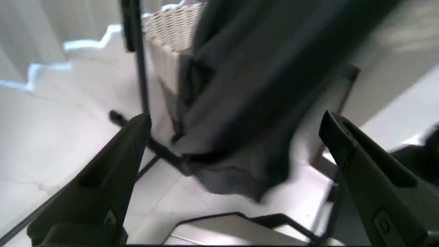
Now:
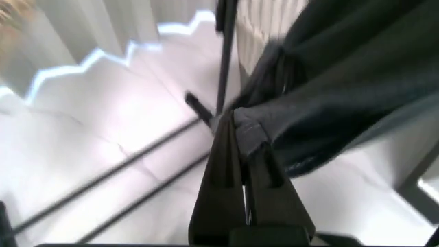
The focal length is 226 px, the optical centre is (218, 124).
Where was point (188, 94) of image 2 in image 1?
[112, 112]
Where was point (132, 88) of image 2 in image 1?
[43, 115]
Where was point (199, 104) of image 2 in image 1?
[125, 120]
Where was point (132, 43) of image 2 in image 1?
[33, 65]
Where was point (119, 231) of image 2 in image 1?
out of view
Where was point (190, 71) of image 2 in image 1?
[109, 88]
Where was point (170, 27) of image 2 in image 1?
[78, 43]
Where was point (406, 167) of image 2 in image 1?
[315, 143]
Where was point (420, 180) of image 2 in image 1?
[323, 153]
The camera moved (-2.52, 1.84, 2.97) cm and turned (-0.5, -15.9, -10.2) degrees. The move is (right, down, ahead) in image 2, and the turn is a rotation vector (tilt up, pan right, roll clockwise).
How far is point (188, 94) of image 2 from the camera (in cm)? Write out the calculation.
In image 1: (112, 112)
Lens distortion: small
Corrected for the turn = (112, 112) rotated by (0.5, 15.9, 10.2) degrees = (184, 99)
Shift in y = 99 − 94 = 5 px, too small to triangulate
Depth ≈ 90.6 cm
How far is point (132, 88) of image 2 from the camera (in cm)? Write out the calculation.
In image 1: (43, 115)
Lens distortion: small
Corrected for the turn = (43, 115) rotated by (0.5, 15.9, 10.2) degrees = (131, 93)
Shift in y = 93 − 88 = 5 px, too small to triangulate
Depth ≈ 93.4 cm
